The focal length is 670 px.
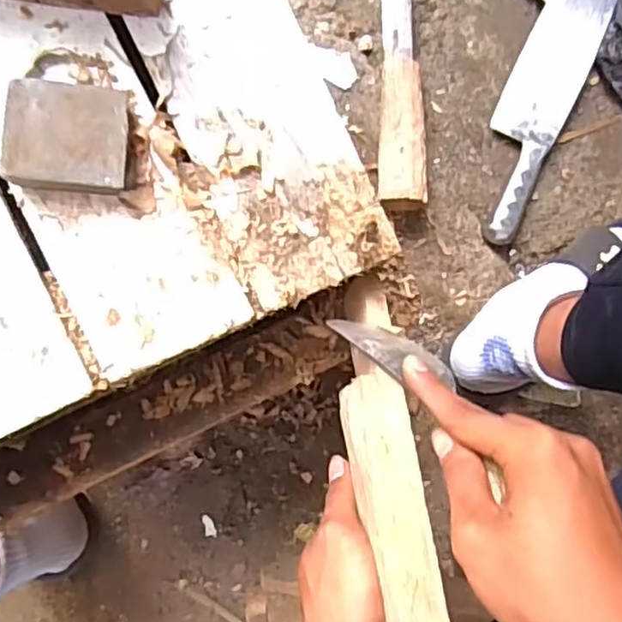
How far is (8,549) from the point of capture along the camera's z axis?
1.697 ft

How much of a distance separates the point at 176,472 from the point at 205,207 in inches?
16.19

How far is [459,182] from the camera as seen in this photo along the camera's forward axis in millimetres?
715

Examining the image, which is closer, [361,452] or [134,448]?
[361,452]

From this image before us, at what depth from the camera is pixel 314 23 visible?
70.0 cm

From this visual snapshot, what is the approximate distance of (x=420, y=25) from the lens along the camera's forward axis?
28.19 inches

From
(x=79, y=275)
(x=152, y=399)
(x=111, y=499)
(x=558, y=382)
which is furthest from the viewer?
(x=111, y=499)

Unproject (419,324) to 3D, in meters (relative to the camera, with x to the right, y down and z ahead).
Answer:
(0.119, 0.014, 0.718)

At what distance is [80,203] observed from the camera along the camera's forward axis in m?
0.351

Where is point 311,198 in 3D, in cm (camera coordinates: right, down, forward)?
(0.1, -6.0, 35.7)

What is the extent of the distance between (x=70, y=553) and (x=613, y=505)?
517mm

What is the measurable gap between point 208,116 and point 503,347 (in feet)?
1.138

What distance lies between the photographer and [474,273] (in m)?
0.714

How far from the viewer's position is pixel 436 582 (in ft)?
1.090

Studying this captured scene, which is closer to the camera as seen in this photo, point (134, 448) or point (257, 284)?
point (257, 284)

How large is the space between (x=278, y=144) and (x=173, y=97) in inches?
2.34

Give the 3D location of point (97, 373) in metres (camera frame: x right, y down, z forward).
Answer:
(-0.109, 0.032, 0.350)

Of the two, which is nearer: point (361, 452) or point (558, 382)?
point (361, 452)

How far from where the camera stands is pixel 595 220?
2.424 feet

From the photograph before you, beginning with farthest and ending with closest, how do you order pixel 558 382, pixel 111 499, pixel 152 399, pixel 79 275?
1. pixel 111 499
2. pixel 558 382
3. pixel 152 399
4. pixel 79 275

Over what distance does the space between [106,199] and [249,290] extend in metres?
0.087

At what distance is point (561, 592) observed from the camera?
0.876ft

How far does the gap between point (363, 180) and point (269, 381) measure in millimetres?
149
